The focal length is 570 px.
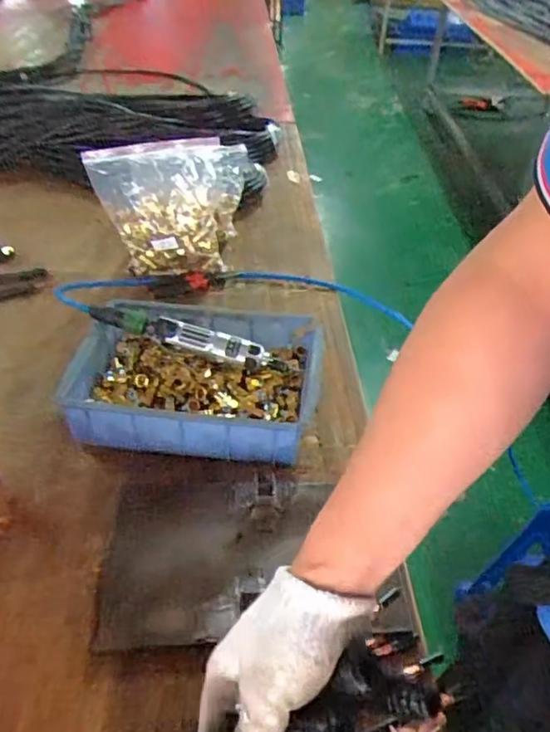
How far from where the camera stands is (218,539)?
0.609 meters

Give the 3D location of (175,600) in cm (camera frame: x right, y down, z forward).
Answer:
(-9.8, 23.2, 56.2)

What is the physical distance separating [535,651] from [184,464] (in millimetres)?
407

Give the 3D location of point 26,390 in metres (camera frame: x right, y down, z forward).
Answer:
(-0.333, 0.033, 0.763)

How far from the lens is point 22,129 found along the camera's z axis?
124.2 centimetres

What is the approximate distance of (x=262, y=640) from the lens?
0.346m

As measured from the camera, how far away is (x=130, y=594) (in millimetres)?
571

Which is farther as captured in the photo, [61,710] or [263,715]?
[61,710]

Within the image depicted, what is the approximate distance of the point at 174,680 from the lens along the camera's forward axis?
0.507m

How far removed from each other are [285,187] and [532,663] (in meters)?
1.071

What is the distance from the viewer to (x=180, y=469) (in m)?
0.681

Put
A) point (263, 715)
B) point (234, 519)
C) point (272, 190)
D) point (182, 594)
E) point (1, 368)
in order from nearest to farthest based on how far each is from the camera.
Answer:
1. point (263, 715)
2. point (182, 594)
3. point (234, 519)
4. point (1, 368)
5. point (272, 190)

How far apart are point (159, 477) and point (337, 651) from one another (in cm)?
36.9

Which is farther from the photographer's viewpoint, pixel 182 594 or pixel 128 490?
pixel 128 490

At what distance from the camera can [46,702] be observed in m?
0.496

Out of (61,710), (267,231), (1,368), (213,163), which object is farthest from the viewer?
(267,231)

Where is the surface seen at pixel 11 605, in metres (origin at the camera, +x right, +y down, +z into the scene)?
(-0.259, 0.236, 0.559)

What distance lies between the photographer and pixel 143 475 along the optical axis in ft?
2.200

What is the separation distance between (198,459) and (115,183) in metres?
0.446

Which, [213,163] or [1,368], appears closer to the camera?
[1,368]

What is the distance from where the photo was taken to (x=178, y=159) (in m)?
0.852

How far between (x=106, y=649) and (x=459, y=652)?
32.2 cm

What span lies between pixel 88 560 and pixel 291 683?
1.107 ft
